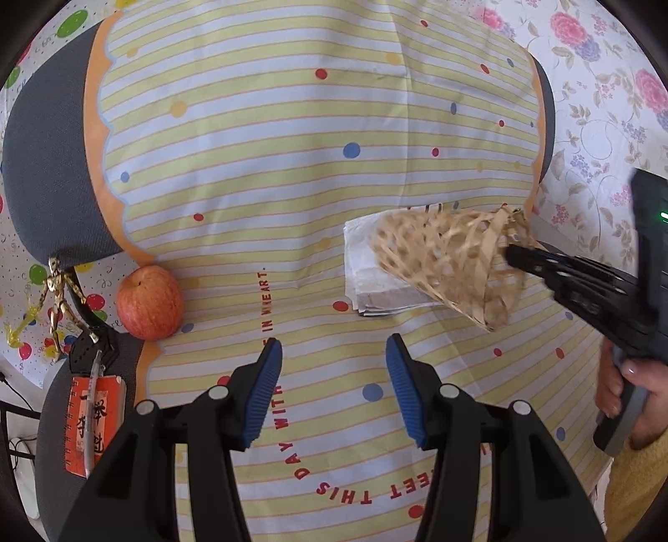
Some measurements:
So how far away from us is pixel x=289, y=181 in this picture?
19.7cm
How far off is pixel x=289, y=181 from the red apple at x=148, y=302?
16.5cm
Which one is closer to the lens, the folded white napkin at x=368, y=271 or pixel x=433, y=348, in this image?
Pixel x=433, y=348
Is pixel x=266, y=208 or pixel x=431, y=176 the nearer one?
Pixel x=266, y=208
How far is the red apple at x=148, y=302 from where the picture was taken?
18.8cm
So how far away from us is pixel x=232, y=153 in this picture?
16.9cm
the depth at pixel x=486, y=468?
11.9cm
